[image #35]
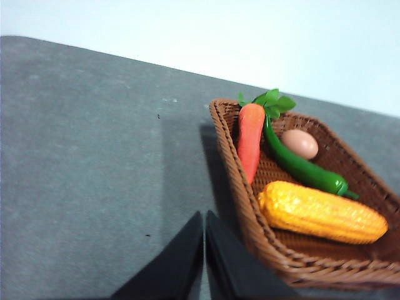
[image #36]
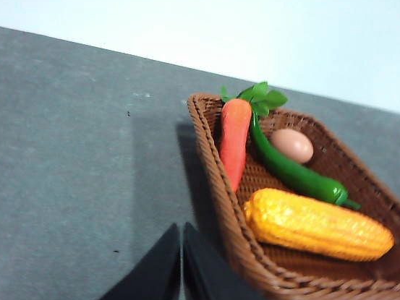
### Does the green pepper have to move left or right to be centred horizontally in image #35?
Left

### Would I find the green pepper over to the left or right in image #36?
Right

